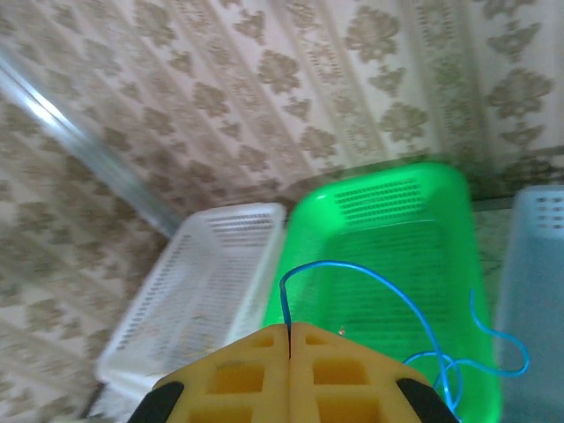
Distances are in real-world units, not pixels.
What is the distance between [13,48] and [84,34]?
0.580 ft

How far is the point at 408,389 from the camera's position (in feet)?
0.198

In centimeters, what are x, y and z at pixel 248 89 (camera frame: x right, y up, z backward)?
(-5.6, 19.0, -53.7)

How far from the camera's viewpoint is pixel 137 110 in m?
0.649

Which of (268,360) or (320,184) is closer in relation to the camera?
(268,360)

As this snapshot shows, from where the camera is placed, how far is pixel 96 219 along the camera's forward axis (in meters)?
0.772

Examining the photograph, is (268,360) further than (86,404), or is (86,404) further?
(86,404)

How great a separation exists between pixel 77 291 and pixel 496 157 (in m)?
0.821

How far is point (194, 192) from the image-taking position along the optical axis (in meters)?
0.803

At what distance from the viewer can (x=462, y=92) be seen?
439 millimetres

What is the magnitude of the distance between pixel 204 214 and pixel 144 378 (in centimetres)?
31.8

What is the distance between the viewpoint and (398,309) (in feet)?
1.565

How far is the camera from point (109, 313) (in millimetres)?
775

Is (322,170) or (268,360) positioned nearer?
(268,360)

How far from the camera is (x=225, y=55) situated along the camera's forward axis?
0.505 meters

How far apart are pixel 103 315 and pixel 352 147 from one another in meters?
0.649

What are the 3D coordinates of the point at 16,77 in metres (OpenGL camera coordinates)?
(-0.510, 0.255, -0.647)
